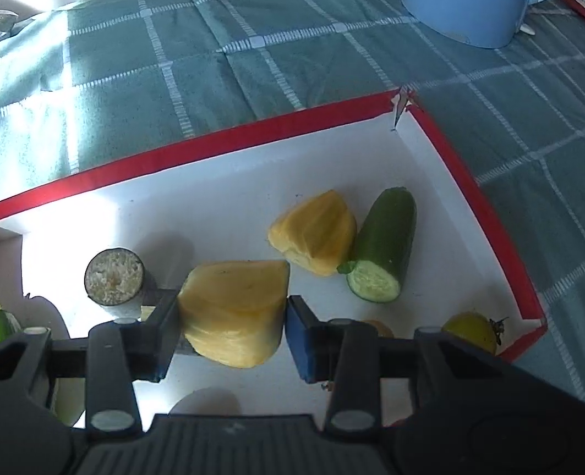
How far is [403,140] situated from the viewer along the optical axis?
0.965 ft

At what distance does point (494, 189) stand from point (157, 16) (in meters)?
0.363

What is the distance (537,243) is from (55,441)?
310mm

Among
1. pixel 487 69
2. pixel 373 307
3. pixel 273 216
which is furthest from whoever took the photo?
pixel 487 69

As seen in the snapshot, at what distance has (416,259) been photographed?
250mm

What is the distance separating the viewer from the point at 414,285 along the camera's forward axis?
242 millimetres

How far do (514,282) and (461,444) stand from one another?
0.198 m

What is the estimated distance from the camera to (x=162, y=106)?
30.3 cm

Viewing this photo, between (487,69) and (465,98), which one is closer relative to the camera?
(465,98)

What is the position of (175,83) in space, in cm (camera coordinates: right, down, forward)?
(-9.6, -12.9, 31.8)

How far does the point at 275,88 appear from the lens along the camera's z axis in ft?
1.055

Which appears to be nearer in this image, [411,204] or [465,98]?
[411,204]

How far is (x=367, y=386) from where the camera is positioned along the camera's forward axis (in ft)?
0.247

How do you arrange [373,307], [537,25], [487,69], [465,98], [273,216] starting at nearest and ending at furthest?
[373,307] < [273,216] < [465,98] < [487,69] < [537,25]

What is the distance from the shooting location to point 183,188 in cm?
25.7

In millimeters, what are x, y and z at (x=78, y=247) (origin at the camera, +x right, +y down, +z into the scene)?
(-133, 8, 233)

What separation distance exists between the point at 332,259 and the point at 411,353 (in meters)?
0.133

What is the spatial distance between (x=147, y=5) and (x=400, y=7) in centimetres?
29.0

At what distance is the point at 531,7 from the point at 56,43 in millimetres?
645

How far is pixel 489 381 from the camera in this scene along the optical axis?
0.230 ft

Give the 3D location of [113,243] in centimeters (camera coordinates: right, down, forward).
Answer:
(-11.0, 0.5, 23.6)

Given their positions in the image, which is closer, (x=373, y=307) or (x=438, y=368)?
(x=438, y=368)

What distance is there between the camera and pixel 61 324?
0.684ft
